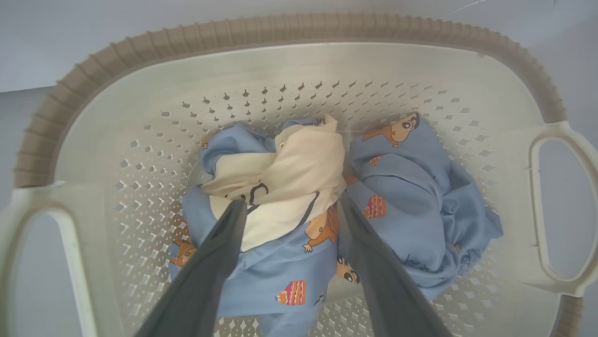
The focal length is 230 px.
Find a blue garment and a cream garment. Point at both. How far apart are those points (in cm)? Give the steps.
Blue garment: at (416, 194), depth: about 16.1 cm
Cream garment: at (289, 181), depth: about 15.5 cm
Offset across the image: about 9.0 cm
Depth offset = 16.1 - 15.5 = 0.6 cm
Distance = sqrt(offset across the image^2 + depth offset^2) = sqrt(9.0^2 + 0.6^2) = 9.0 cm
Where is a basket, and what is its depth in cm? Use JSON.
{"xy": [115, 158], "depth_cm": 11.2}
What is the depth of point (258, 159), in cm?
16.7
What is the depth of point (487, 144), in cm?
16.2
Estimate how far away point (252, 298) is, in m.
0.151
